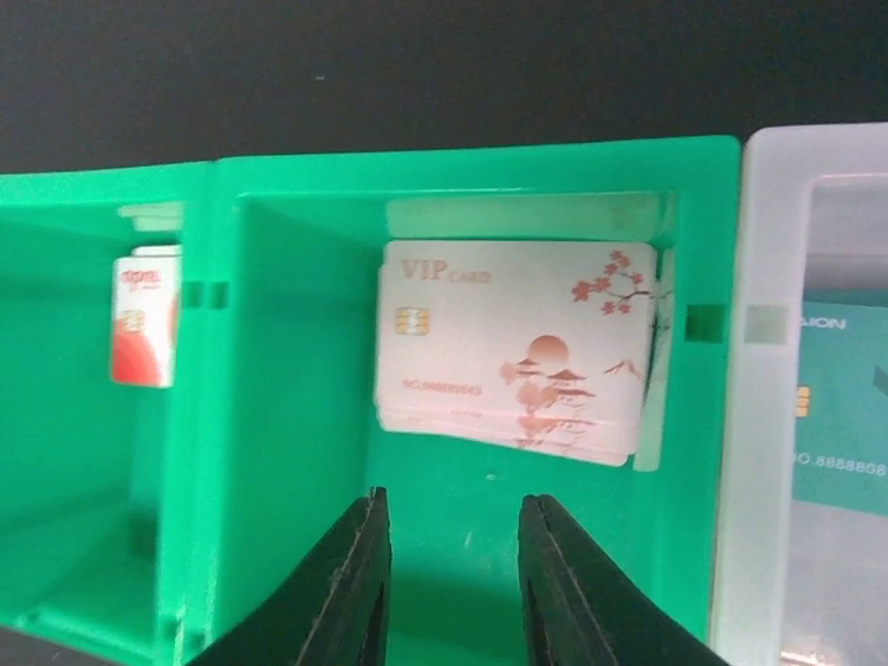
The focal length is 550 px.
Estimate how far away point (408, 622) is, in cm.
20.0
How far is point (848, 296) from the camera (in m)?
0.147
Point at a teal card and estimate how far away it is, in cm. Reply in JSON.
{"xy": [840, 472], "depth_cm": 14.1}
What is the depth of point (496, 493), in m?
0.189
